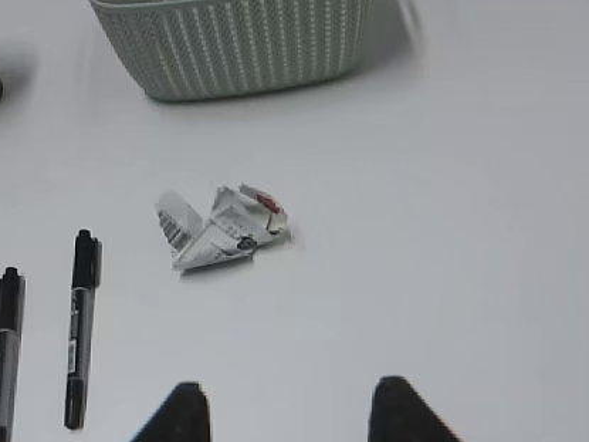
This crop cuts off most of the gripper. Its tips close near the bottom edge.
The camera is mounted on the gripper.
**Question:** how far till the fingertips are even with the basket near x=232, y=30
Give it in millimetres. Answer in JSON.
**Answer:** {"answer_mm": 402}

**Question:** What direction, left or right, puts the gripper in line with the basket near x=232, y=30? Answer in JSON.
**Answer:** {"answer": "left"}

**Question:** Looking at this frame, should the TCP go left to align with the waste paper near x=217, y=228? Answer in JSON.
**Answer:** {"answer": true}

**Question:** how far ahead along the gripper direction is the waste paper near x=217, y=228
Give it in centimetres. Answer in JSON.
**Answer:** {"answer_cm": 31.1}

